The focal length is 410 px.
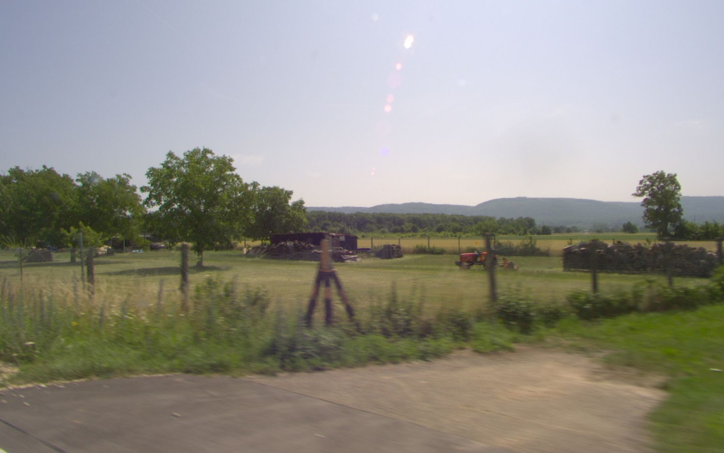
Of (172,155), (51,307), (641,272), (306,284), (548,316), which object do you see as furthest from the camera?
(172,155)

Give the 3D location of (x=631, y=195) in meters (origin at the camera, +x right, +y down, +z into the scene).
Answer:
(49.12, -5.40, 77.08)

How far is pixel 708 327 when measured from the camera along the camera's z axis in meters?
9.84

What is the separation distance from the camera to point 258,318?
22.0ft

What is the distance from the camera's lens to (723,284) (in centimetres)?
1281

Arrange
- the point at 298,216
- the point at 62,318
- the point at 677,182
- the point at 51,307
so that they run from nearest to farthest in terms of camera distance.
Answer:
the point at 51,307 → the point at 62,318 → the point at 298,216 → the point at 677,182

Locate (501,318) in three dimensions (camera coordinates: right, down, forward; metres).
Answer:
(2.82, 1.80, 8.41)

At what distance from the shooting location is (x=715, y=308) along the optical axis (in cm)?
1180

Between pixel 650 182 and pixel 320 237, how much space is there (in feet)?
214

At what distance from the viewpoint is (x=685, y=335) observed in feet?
26.7

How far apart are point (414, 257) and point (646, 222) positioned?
58113mm

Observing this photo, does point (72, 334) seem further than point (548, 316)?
No

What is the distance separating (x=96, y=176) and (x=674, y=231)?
88466 millimetres

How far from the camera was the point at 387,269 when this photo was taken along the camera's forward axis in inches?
1078

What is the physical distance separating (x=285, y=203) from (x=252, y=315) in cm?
4235

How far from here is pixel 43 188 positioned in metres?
39.7

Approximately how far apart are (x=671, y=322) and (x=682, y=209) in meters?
81.4

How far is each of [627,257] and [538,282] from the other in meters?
7.23

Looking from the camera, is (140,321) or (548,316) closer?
(140,321)

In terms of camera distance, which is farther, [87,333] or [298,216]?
[298,216]

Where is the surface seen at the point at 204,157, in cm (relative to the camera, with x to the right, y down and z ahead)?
(-1190, -500, 3110)

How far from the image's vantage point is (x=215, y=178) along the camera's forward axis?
100 feet

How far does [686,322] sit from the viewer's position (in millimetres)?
10008
